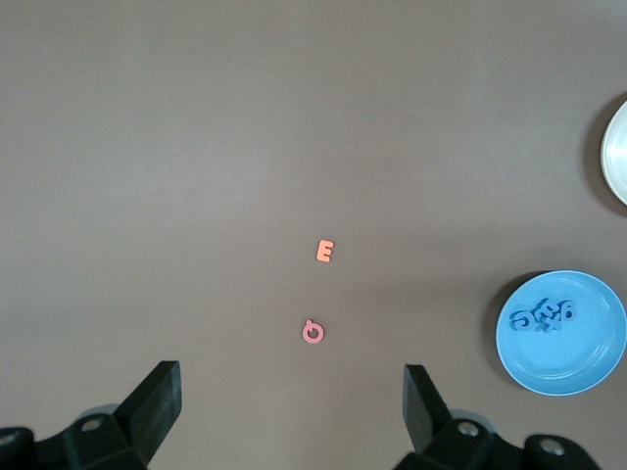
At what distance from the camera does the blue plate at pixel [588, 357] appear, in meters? About 0.595 meters.
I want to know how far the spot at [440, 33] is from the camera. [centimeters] About 56.1 centimeters.
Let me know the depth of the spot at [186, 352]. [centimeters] About 61.9 centimeters.
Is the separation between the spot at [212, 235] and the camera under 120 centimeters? Yes.
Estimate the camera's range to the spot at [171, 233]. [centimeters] About 60.0 centimeters.
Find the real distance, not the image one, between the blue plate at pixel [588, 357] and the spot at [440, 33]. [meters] About 0.553 meters.
